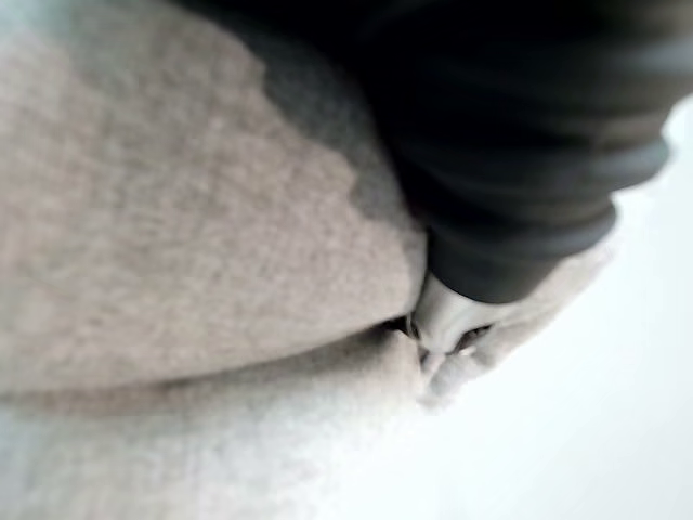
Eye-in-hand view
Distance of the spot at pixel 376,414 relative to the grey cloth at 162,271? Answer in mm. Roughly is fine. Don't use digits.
sixty-four millimetres
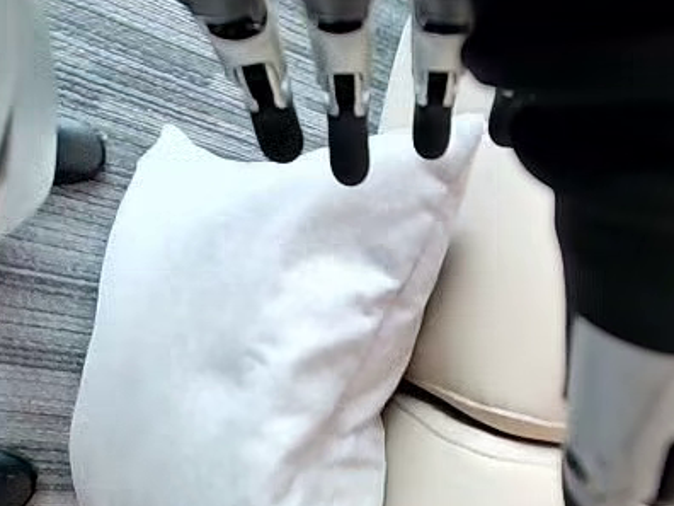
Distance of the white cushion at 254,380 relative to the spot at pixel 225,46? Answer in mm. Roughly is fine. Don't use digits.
two hundred twelve millimetres
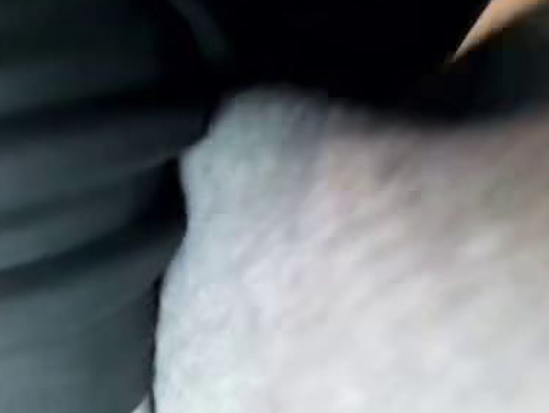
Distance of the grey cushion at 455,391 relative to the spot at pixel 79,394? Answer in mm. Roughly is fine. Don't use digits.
sixty-six millimetres
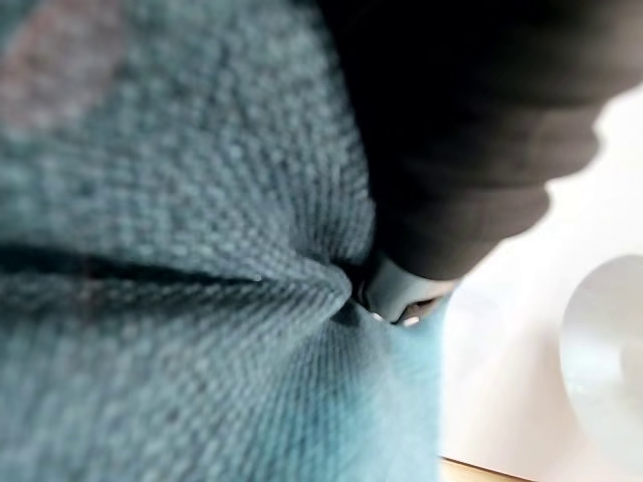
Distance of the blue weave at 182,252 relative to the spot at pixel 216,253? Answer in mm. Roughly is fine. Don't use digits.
six millimetres
